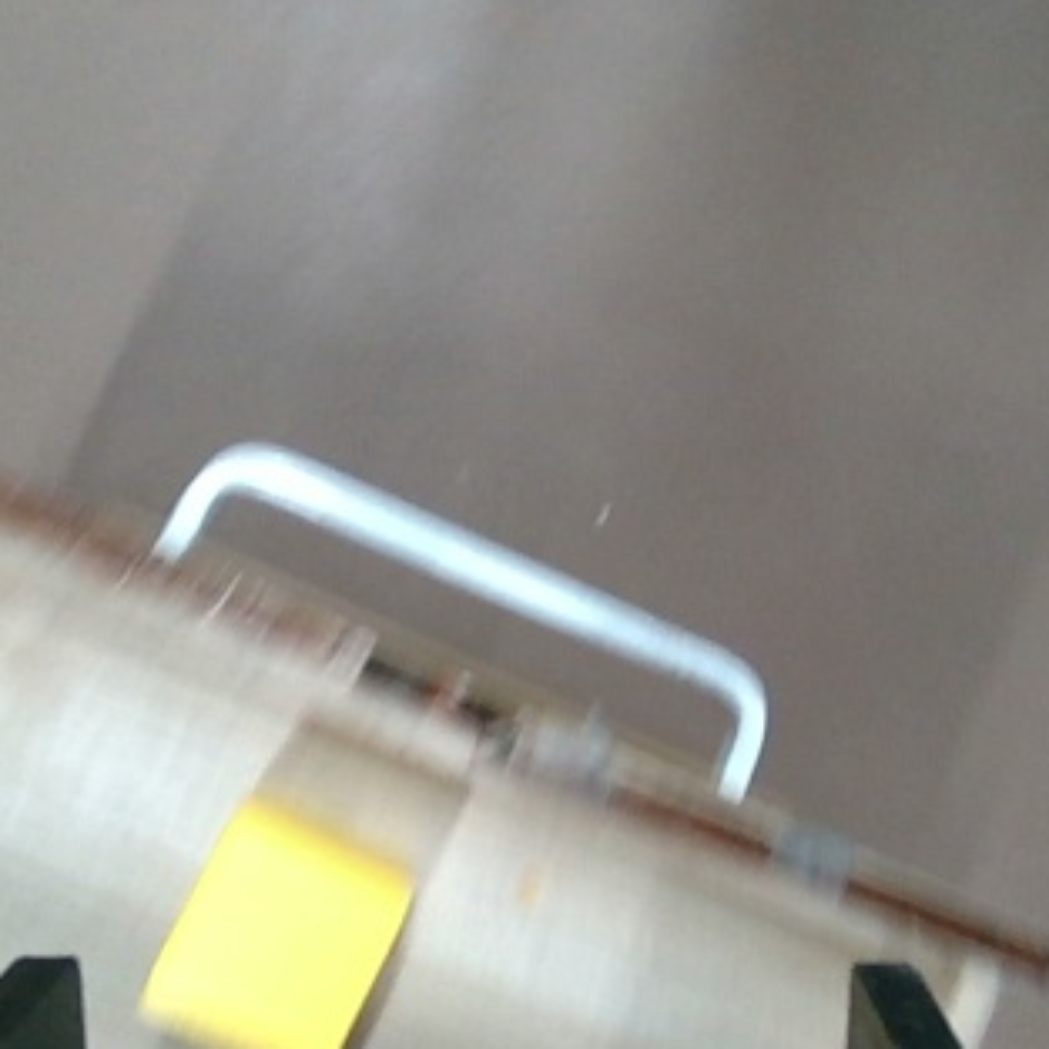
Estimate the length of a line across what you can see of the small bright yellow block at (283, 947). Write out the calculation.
Physical size: about 4.9 cm
Endpoints: (187, 899), (370, 991)
Apparent size = sqrt((370 - 187)^2 + (991 - 899)^2) = 205 px
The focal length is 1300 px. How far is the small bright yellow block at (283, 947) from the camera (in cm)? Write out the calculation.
Distance from the camera = focal length * physical size / apparent size = 1300 * 4.9 / 205 = 31.1 cm
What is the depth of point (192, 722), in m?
0.354
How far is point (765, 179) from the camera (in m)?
0.505
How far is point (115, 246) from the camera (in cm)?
48.1
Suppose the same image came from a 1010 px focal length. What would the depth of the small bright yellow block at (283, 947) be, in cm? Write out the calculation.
Distance from the camera = focal length * physical size / apparent size = 1010 * 4.9 / 205 = 24.1 cm
